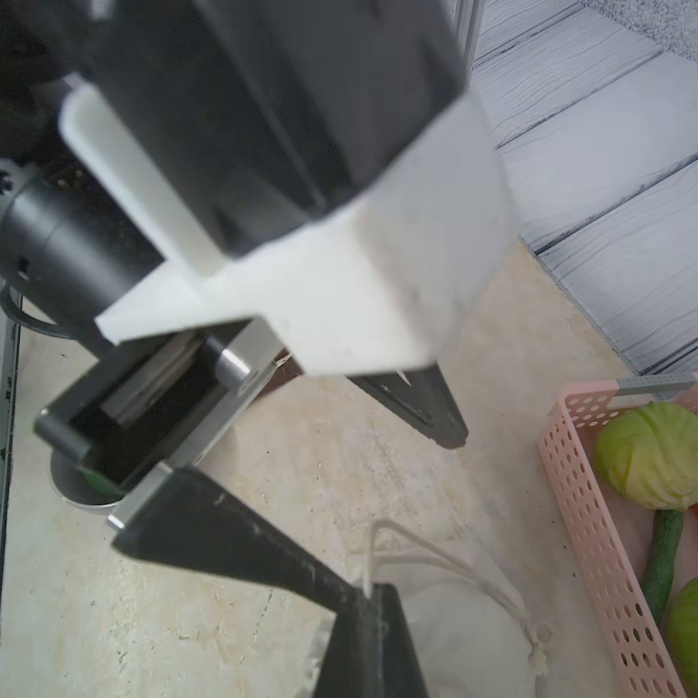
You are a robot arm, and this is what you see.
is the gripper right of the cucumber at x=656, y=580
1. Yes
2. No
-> 2
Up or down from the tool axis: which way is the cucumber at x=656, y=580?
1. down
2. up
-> 1
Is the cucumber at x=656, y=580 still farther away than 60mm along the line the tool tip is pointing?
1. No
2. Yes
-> 2
